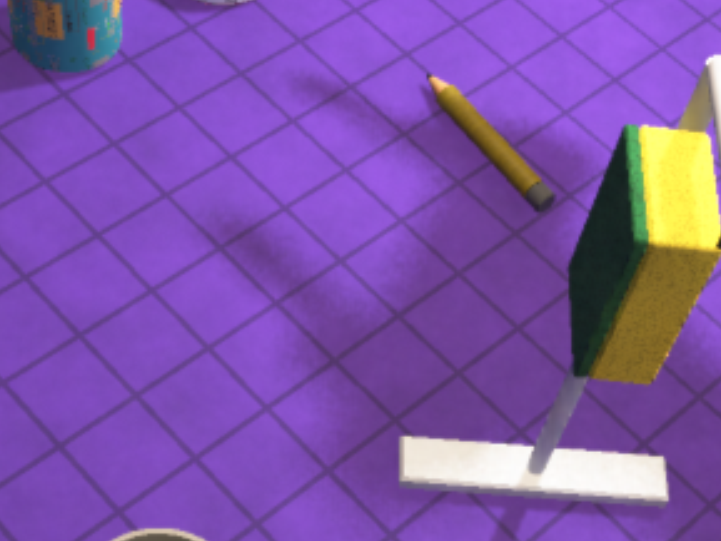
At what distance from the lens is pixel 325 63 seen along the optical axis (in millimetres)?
1005

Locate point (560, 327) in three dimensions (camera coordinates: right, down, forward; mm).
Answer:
(128, 37, 890)

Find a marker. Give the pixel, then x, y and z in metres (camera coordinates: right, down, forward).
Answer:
[492, 145], at (0.090, -0.084, 0.956)

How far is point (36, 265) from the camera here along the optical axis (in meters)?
0.87

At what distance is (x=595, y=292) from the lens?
0.58 m

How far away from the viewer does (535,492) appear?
0.81 meters

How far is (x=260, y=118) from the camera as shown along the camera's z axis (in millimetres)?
966

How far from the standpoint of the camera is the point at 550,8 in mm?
1068

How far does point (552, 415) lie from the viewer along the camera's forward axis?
759mm

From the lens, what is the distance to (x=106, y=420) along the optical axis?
2.660 feet
